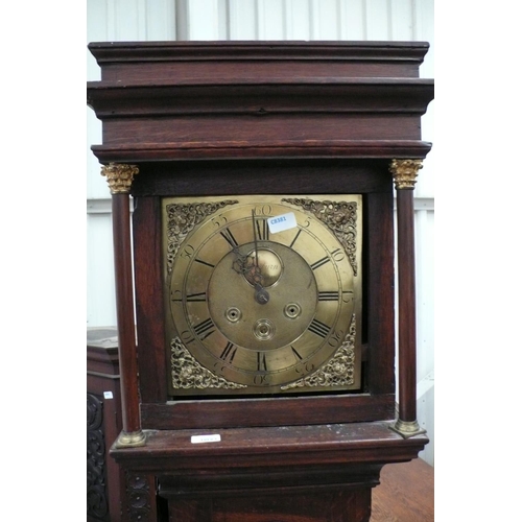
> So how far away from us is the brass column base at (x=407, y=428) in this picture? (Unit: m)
1.079 m.
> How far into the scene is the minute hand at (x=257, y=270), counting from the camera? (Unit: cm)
111.0 cm.
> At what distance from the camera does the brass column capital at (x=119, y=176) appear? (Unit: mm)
1057 mm.
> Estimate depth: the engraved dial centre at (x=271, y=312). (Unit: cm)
111.3 cm.
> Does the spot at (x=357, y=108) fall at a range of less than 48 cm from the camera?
Nope.
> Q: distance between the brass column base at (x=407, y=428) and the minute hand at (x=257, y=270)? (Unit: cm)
33.1 cm.
